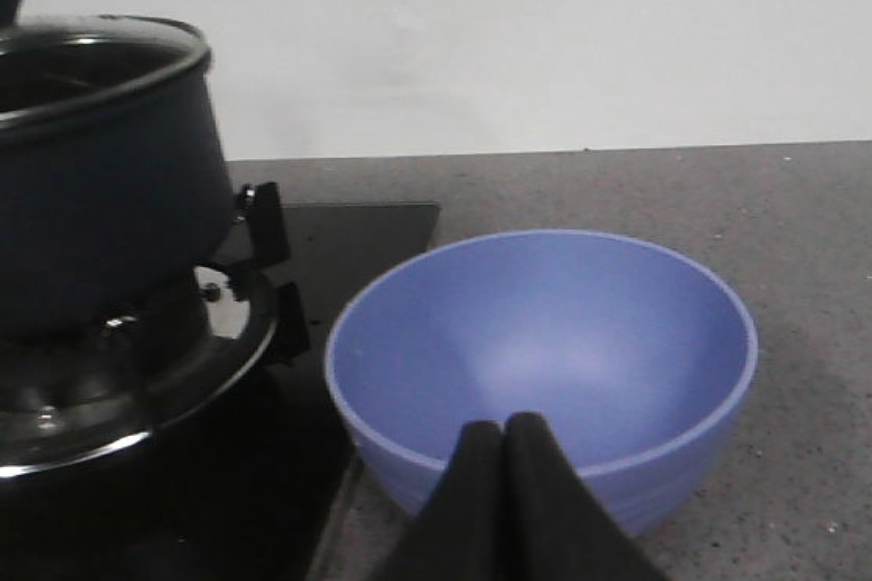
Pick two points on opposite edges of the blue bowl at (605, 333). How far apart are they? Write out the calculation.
Actual size ≈ 13.8 cm
Opposite edges: (327, 356), (745, 395)
Apparent size = √((745 − 327)² + (395 − 356)²) = 420 px
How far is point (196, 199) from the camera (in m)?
0.332
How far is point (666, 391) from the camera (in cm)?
31.6
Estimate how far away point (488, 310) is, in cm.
34.1
